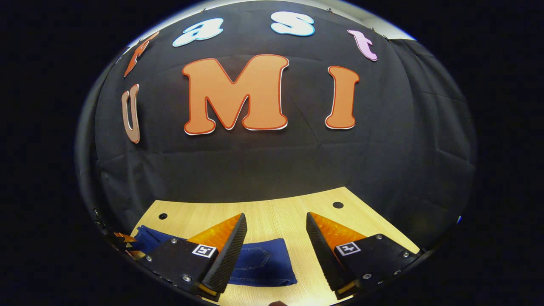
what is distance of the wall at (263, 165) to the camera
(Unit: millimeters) About 523 millimeters.
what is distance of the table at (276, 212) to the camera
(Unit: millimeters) About 525 millimeters.
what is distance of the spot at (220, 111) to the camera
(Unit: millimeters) About 397 millimeters.
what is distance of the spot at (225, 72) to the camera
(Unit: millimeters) About 336 millimeters.
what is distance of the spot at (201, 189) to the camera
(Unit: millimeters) About 531 millimeters.
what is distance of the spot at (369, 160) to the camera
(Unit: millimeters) About 627 millimeters.
